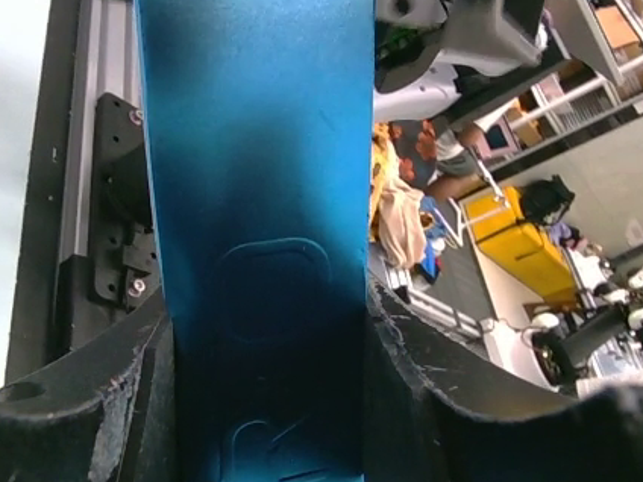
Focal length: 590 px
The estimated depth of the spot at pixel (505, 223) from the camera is 426.7 cm.
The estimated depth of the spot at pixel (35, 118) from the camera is 45.2 cm.
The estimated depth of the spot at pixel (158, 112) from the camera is 9.1 cm.
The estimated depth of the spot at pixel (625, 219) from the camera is 472.9 cm.
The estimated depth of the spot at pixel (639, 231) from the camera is 483.2 cm.
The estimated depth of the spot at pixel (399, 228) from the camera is 90.5 cm.
